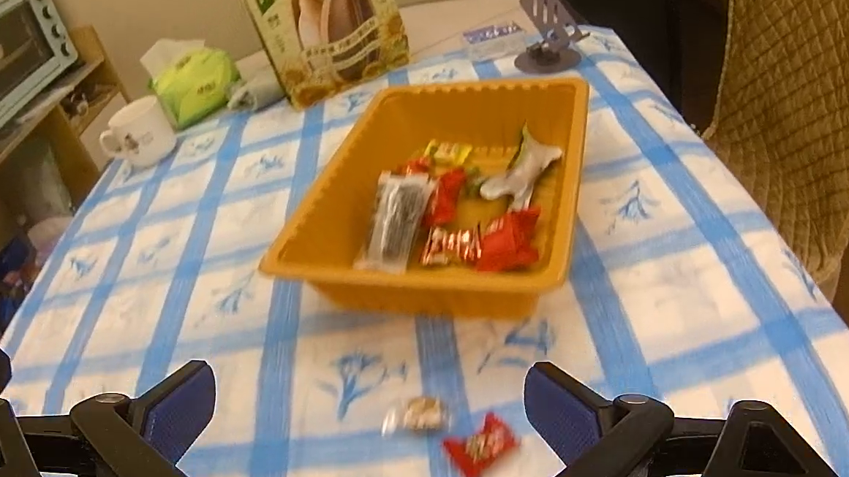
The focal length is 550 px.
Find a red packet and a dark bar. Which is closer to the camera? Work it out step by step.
Red packet: pixel (480, 445), depth ≈ 29.0 cm
Dark bar: pixel (398, 218), depth ≈ 43.8 cm
Compare the depths: 29.0 < 43.8
Closer: red packet
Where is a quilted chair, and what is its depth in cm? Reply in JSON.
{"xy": [810, 61], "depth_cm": 61.1}
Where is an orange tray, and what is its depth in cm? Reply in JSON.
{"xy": [327, 193], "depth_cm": 45.4}
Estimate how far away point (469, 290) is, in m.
0.319
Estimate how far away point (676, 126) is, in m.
0.480
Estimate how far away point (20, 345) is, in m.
0.524
